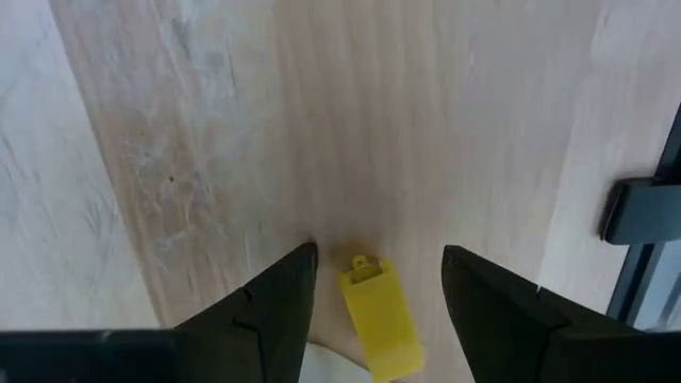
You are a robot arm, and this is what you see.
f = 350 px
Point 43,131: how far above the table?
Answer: 0.0 cm.
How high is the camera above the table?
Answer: 9.0 cm.
